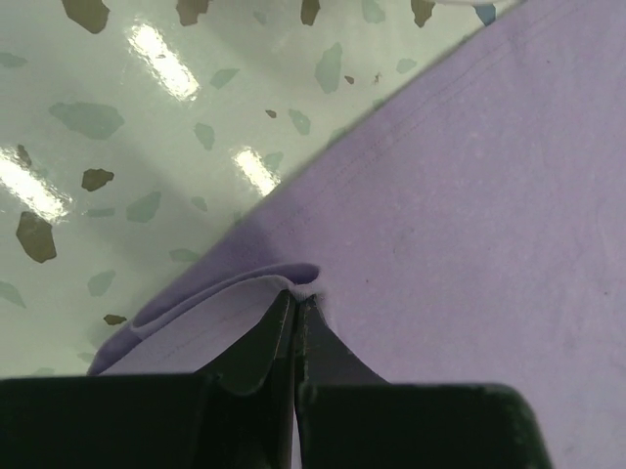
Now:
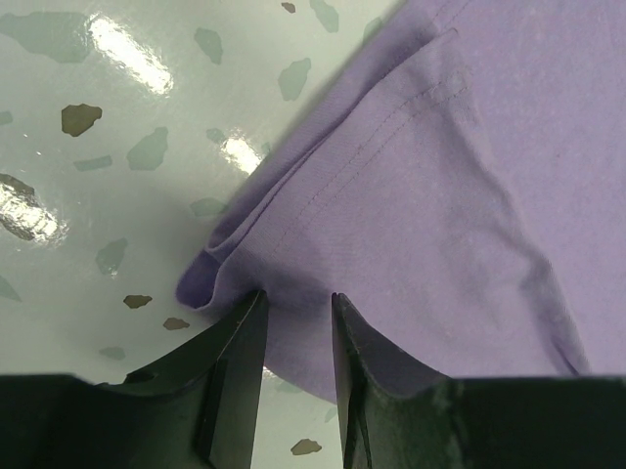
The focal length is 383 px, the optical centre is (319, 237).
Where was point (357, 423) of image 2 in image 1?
on the gripper
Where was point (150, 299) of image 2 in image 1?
[124, 320]
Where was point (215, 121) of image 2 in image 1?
[199, 192]
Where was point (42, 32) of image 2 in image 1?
[81, 117]
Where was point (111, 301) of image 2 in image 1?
[94, 317]
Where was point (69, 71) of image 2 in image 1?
[95, 145]
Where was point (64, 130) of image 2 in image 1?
[82, 186]
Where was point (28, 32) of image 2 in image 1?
[71, 116]
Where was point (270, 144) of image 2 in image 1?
[241, 212]
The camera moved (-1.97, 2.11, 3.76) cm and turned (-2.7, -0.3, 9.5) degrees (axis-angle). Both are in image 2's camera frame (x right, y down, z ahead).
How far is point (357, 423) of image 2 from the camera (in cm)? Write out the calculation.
Match in image 1: it moves with the camera, so can't triangulate
Depth ≈ 6.3 cm
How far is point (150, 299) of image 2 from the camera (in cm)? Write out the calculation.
Match in image 1: (124, 320)
Lens distortion: small
With the camera's turn undone = (124, 320) rotated by (2.7, 0.3, -9.5) degrees = (143, 332)
Disparity in y = 332 - 299 = 33 px
Pixels from centre = 332 - 237 = 95 px
Depth = (focal length · move down - pixels from centre · move ahead) / disparity = (383 · 2.11 - 95 · 3.76) / 33 = (808.13 - 357.2) / 33 = 450.93 / 33 = 13.7 cm
